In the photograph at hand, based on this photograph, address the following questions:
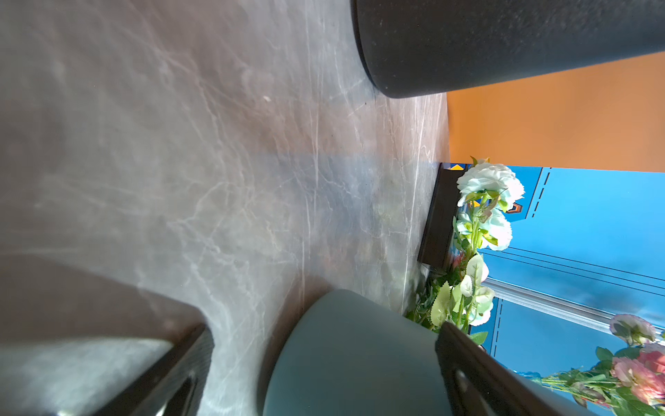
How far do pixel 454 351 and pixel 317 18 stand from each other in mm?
155

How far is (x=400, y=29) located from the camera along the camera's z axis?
13.2 cm

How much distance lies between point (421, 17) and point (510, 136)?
1.293 ft

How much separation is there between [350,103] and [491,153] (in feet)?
1.398

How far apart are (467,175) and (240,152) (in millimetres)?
334

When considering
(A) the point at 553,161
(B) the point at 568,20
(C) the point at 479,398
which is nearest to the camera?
(C) the point at 479,398

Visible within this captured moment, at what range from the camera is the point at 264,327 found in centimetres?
12.4

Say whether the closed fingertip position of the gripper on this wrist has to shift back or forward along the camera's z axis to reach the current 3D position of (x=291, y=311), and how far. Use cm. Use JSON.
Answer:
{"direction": "forward", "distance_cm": 4.4}

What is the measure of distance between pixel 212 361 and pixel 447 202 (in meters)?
0.364

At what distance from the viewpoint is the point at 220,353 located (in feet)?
0.343

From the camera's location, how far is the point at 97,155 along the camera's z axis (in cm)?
6.4

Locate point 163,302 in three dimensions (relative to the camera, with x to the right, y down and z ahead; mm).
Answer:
(-58, 33, 83)

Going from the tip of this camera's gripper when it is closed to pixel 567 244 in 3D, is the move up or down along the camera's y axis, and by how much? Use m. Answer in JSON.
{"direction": "down", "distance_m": 0.041}

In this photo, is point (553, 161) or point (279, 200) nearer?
point (279, 200)

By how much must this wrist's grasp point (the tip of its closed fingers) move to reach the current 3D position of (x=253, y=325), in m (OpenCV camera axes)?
(-0.037, 0.007, 0.022)

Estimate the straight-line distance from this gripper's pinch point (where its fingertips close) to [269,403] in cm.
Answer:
6.0

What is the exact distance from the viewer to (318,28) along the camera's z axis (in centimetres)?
12.2

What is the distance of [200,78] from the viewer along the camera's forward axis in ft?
0.268

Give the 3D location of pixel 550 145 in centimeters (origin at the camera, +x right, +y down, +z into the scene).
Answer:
(37.7, -9.2, 38.9)

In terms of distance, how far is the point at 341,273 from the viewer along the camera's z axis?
0.589 feet

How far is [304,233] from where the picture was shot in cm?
13.8

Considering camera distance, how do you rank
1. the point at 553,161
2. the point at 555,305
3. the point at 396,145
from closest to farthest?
the point at 396,145 → the point at 553,161 → the point at 555,305

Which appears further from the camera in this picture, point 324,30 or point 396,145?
point 396,145

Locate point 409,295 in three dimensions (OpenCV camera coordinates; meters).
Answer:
(0.127, 0.130, 0.354)

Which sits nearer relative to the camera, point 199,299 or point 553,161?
point 199,299

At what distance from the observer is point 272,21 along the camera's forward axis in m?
0.101
